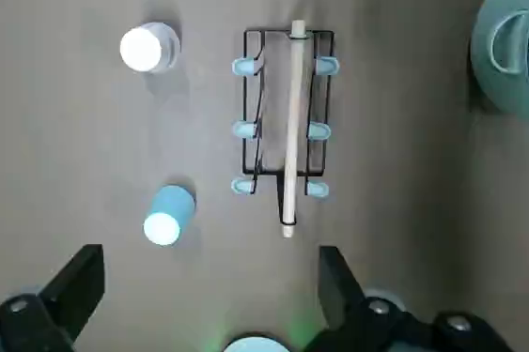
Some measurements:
**How wide is the light blue cup at pixel (173, 205) where the fingers would close on it in mm?**
61 millimetres.

**real length of the light blue cup at pixel (173, 205) in mm?**
101 millimetres.

